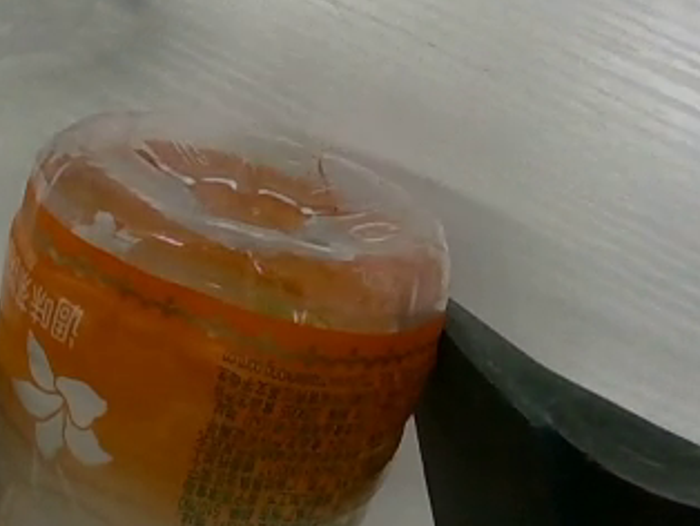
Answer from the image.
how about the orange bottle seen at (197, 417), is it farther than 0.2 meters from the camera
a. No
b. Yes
a.
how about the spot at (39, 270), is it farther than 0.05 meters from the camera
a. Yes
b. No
a.
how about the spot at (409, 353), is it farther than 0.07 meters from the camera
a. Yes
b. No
a.
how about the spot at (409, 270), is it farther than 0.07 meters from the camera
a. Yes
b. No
a.
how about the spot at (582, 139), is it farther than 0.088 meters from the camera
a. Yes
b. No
a.
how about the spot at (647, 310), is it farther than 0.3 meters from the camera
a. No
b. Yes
a.
